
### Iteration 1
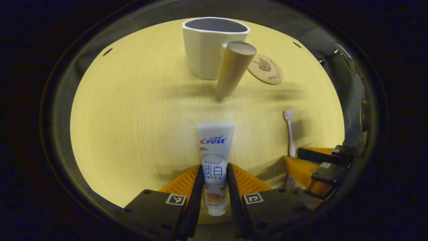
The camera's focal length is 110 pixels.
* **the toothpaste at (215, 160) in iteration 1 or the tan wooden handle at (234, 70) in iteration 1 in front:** the tan wooden handle

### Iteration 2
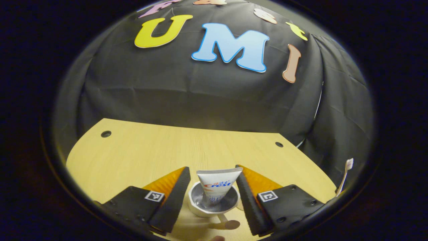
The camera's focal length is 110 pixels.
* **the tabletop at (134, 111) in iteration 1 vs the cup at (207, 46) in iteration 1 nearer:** the cup
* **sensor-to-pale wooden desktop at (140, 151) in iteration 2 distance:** 299 mm
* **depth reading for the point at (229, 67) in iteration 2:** 437 mm
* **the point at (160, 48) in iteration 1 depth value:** 167 mm
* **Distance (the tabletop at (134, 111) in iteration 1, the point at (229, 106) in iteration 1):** 168 mm
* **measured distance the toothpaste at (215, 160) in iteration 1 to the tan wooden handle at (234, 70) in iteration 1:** 115 mm
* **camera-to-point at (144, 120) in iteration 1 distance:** 150 mm
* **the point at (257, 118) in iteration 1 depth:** 173 mm
